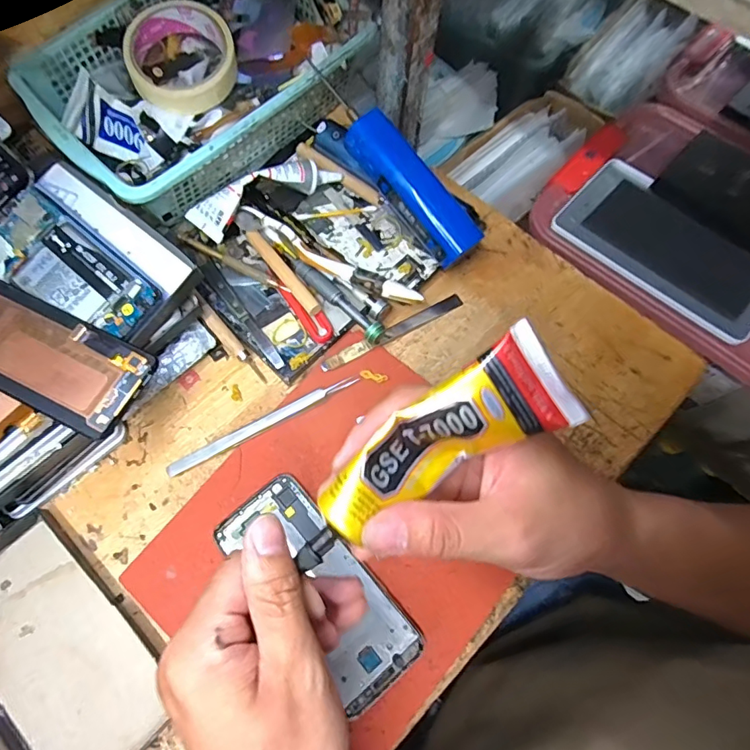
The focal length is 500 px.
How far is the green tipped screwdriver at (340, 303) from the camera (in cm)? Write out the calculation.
Edge pixels: (292, 260), (381, 342)
Actual span across the line of sight ~ 9.8 cm
Apparent span = sqrt((381 - 292)**2 + (342 - 260)**2) = 121 px
Depth = focal length * actual span / apparent span = 500 * 9.8 / 121 = 40.5 cm
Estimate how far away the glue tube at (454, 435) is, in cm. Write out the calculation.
Edge pixels: (294, 560), (567, 384)
Actual span across the line of sight ~ 14.1 cm
Apparent span = sqrt((567 - 294)**2 + (560 - 384)**2) = 325 px
Depth = focal length * actual span / apparent span = 500 * 14.1 / 325 = 21.7 cm
